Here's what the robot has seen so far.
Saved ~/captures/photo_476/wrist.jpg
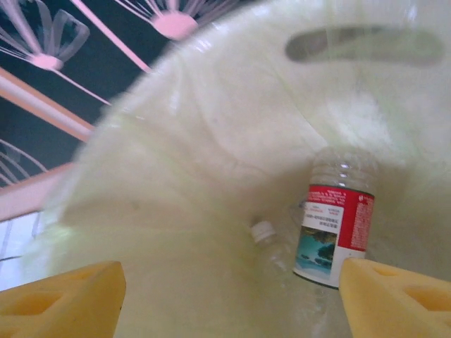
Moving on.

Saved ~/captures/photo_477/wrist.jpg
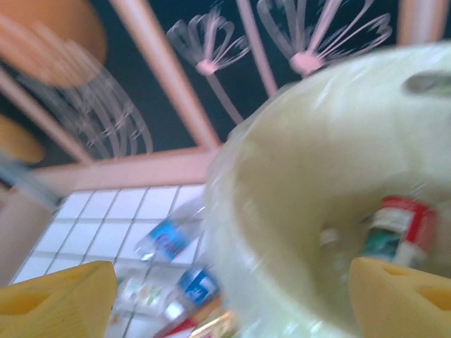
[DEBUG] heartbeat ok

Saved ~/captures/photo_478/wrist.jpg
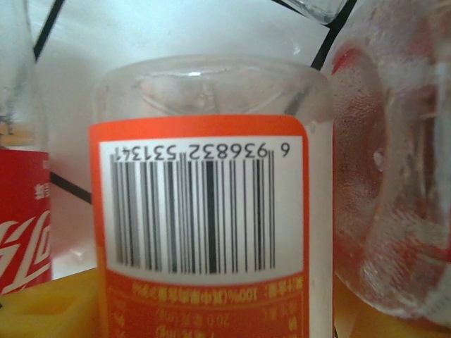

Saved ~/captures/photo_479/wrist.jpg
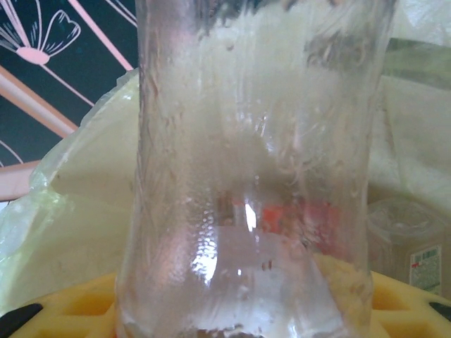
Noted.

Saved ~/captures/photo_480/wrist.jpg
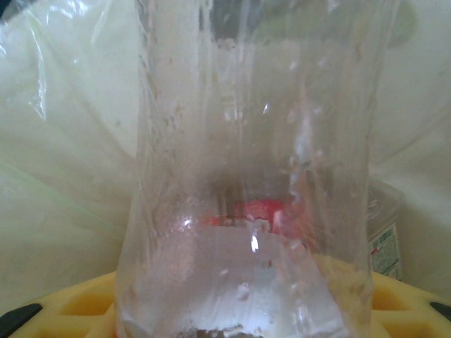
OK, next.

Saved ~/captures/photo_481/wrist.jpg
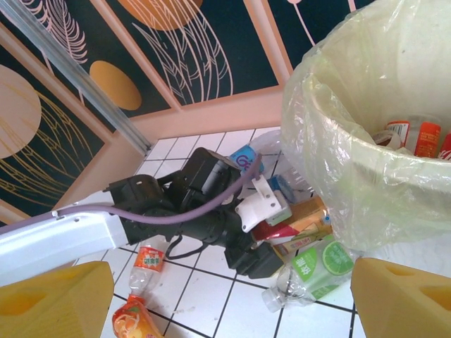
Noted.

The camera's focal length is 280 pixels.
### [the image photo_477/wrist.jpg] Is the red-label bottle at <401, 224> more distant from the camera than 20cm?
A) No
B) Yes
B

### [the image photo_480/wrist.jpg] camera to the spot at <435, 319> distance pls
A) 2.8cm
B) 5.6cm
B

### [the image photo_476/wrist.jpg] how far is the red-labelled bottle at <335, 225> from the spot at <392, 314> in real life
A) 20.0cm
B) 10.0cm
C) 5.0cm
A

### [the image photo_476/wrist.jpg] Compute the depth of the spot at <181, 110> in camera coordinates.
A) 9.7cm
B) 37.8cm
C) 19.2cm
C

